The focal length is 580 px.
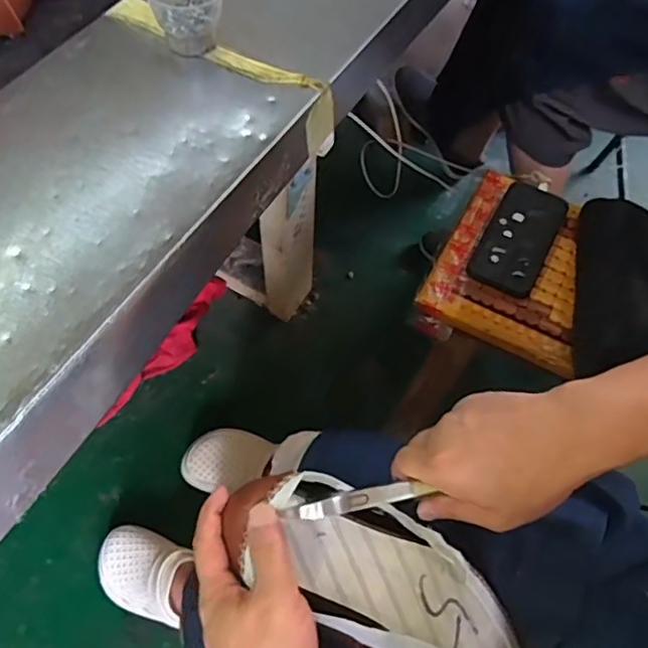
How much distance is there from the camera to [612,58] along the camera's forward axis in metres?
0.830

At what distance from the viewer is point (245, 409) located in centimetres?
113.4

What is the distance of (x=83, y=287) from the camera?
15.45 inches

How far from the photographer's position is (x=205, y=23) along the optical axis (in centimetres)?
48.6

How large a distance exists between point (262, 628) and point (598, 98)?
2.898ft

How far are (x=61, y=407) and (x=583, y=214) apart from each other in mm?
629

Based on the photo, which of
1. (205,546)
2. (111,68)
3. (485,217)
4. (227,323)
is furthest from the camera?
(227,323)

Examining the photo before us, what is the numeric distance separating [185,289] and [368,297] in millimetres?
868

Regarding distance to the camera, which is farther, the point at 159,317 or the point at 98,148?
the point at 98,148

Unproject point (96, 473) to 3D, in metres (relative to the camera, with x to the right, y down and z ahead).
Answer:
(-0.402, 0.264, 1.024)

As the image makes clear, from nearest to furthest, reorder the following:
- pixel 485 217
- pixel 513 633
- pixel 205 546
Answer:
pixel 205 546
pixel 513 633
pixel 485 217

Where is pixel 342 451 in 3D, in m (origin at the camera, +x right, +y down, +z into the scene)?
(0.019, 0.128, 0.584)

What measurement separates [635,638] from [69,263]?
1.460ft

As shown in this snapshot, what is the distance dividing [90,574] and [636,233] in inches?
37.04

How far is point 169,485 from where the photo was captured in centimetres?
107.7

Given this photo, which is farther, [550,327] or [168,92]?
[550,327]

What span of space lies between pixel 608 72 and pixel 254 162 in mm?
665

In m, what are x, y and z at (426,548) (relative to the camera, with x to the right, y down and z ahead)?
(0.075, 0.165, 0.426)

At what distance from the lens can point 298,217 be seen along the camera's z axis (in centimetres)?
92.6

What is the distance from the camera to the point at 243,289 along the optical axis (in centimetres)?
114.0

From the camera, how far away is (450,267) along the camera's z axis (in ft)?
2.298

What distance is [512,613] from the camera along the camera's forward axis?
45.2cm
